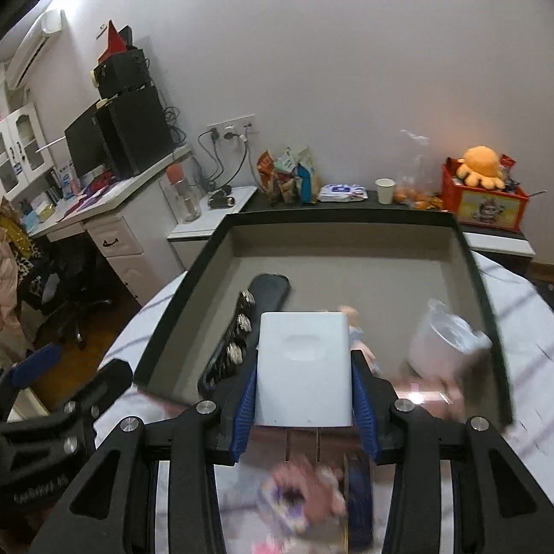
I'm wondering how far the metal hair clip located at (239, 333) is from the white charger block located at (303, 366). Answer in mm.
About 134 millimeters
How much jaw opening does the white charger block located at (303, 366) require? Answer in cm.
About 3.8 centimeters
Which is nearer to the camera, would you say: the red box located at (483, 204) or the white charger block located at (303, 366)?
The white charger block
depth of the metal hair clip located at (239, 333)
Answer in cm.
About 22.5 centimeters
